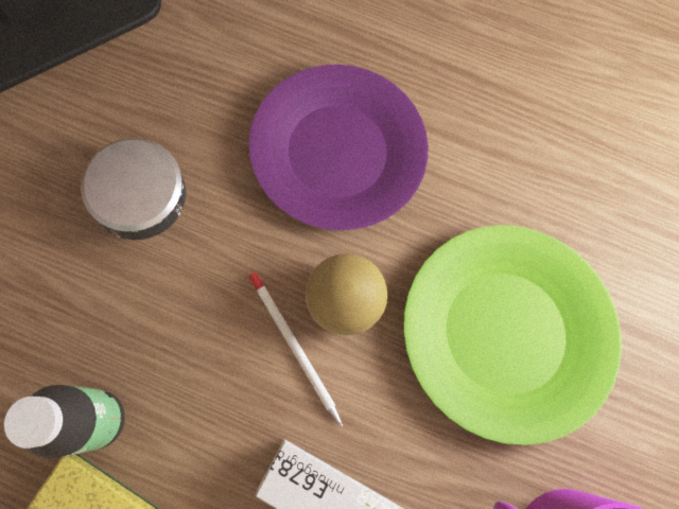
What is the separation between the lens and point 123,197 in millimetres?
502

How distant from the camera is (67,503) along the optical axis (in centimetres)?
44.5

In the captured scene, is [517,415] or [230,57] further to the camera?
[230,57]

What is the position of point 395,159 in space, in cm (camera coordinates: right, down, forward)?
(5.1, -8.7, 56.4)

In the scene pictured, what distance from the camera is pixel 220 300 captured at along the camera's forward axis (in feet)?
1.717

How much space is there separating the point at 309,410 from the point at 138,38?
0.384 metres

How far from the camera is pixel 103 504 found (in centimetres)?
44.7

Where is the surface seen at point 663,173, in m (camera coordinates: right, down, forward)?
(0.303, -0.076, 0.596)

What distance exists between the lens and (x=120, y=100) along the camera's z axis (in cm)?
56.1

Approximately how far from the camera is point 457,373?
522 millimetres

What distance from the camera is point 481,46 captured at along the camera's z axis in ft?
2.008

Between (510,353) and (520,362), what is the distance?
0.034ft

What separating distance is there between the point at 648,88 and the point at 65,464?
2.047 ft

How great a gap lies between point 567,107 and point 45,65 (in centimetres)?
49.5

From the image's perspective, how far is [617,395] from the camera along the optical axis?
21.19 inches

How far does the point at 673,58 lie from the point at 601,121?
10.7 centimetres

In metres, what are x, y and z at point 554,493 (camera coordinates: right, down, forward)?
(0.171, 0.191, 0.501)

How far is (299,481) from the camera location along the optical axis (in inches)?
18.05

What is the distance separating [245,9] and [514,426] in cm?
45.6
